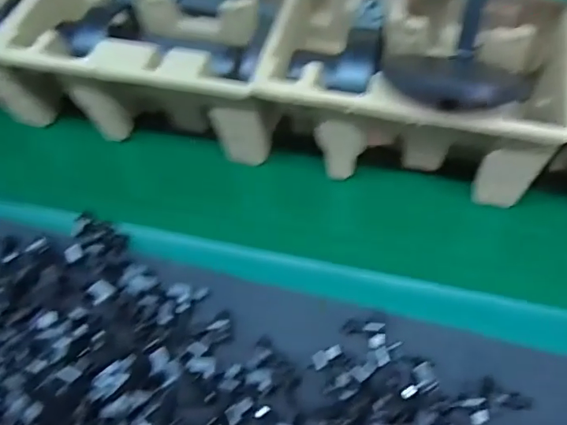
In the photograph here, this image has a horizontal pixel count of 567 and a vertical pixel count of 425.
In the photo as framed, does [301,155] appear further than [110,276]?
Yes

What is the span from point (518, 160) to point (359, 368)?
0.190 meters

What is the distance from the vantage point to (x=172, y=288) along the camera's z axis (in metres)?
0.378

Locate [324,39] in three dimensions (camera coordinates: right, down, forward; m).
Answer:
(0.037, -0.151, 0.435)

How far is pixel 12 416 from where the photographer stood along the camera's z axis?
0.293 metres

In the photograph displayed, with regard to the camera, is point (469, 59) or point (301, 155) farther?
point (301, 155)

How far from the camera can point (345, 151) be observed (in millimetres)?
415

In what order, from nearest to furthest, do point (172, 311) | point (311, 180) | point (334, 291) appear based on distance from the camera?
point (172, 311), point (334, 291), point (311, 180)

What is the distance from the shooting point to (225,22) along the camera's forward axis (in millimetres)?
428

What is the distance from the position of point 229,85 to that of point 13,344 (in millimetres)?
229

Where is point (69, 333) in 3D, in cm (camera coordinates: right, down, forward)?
(-13.7, 7.8, 33.0)

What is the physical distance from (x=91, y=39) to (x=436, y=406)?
0.386 meters

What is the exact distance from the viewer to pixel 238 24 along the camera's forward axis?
428 mm

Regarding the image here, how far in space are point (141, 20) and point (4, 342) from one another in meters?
0.287

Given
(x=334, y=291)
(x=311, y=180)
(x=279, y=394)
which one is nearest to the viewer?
(x=279, y=394)

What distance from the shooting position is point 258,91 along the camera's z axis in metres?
0.362

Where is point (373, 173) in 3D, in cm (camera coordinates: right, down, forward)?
(8.2, -3.5, 44.5)

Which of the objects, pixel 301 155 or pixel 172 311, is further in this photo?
pixel 301 155

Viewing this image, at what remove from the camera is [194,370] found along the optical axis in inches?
13.49

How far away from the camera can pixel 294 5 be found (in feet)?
1.314

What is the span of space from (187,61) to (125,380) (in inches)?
9.19

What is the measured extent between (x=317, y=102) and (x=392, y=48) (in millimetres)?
100

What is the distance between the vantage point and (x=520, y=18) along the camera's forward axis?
387 millimetres
